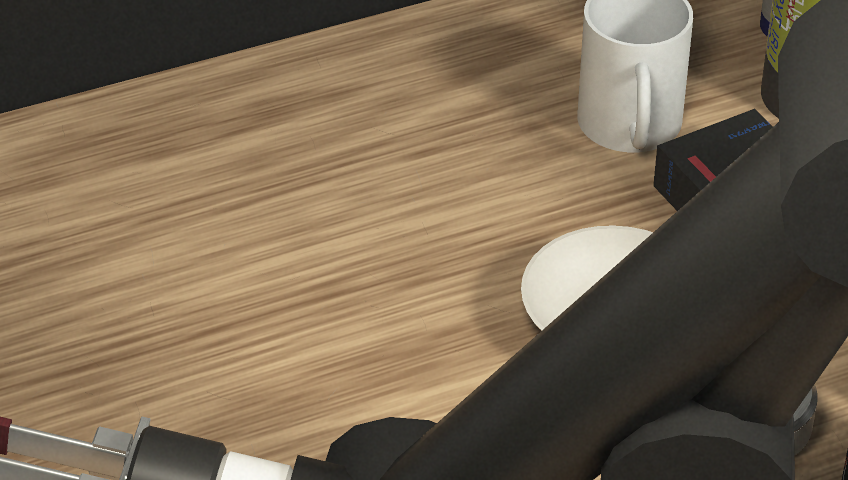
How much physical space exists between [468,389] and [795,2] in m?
0.39

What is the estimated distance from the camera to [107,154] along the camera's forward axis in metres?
1.72

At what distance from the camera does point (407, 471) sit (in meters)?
1.30

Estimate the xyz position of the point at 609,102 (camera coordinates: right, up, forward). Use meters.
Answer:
(0.136, 0.101, 1.696)

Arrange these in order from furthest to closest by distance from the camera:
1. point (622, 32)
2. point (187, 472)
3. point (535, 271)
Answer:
point (622, 32), point (535, 271), point (187, 472)

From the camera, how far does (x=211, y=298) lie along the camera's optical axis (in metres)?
1.61

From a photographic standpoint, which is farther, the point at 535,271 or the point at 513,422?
the point at 535,271

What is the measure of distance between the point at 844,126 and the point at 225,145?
74.7 cm

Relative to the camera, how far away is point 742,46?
5.956 ft

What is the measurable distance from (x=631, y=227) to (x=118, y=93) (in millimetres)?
421

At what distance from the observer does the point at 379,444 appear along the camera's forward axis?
4.411ft

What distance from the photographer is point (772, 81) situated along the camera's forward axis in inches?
68.52

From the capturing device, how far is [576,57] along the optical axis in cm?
180.4

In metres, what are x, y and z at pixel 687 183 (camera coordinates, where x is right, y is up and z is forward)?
(0.187, 0.040, 1.646)

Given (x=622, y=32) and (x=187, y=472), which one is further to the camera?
(x=622, y=32)

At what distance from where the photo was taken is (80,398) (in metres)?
1.54

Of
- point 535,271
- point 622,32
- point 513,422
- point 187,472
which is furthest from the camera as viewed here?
point 622,32

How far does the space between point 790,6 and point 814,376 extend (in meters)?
0.54

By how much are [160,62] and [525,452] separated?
74.7cm

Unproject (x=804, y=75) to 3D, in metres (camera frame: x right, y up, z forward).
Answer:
(0.183, 0.079, 1.113)

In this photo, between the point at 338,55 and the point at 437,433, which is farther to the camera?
the point at 338,55

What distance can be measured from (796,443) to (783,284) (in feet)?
1.22

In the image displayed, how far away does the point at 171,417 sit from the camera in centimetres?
152.7
